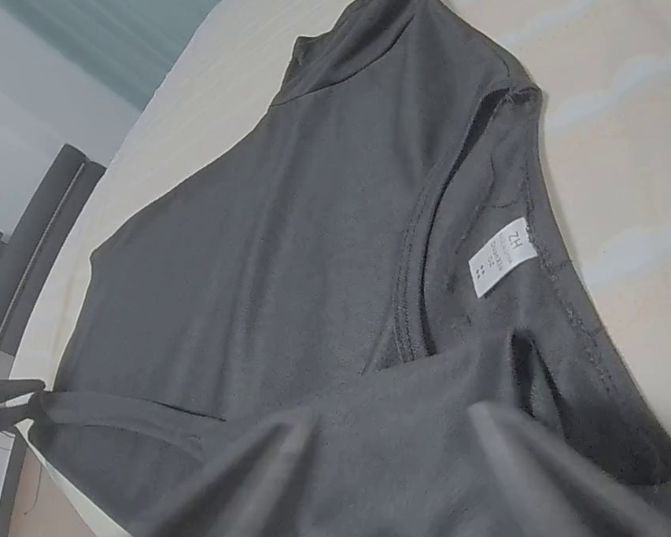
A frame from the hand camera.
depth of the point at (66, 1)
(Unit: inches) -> About 66.4 inches.
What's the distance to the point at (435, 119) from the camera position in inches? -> About 8.2 inches.
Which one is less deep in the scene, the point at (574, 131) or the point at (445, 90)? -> The point at (574, 131).
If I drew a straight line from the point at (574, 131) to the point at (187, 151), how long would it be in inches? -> About 19.2 inches.
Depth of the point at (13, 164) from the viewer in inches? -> About 77.4 inches.
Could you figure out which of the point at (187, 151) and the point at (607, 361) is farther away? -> The point at (187, 151).
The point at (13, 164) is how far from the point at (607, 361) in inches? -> About 108.0 inches.
